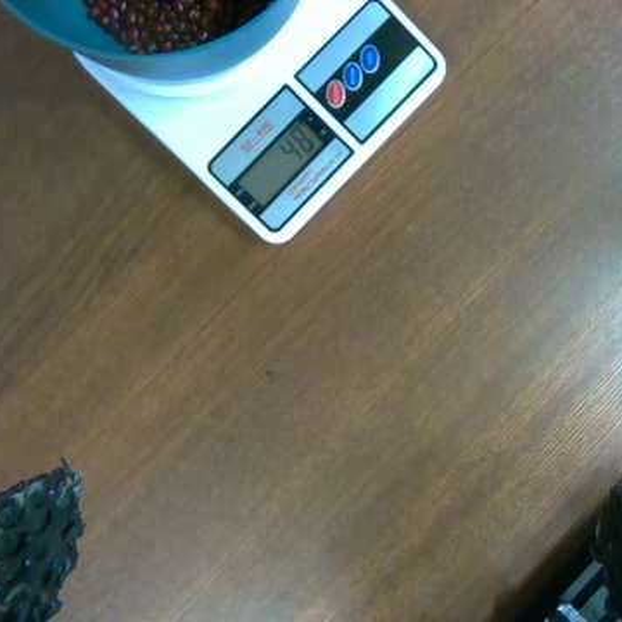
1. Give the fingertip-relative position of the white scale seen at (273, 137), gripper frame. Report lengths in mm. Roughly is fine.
44 to the left, then 20 up, then 266 forward
